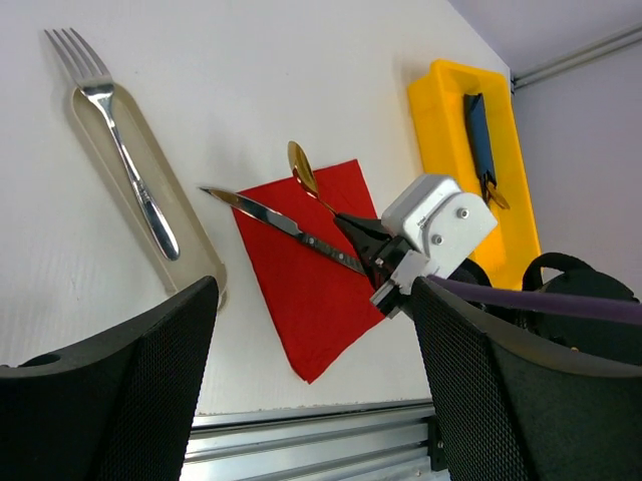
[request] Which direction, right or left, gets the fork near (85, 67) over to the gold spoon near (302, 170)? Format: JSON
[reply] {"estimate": "right"}
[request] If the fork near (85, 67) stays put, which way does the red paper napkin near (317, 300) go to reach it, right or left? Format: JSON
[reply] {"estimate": "left"}
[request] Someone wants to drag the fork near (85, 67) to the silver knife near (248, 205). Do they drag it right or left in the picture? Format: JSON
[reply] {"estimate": "right"}
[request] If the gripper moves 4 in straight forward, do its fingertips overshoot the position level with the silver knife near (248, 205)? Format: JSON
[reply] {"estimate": false}
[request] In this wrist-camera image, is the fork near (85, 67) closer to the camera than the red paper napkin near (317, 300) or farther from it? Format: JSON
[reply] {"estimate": "closer"}
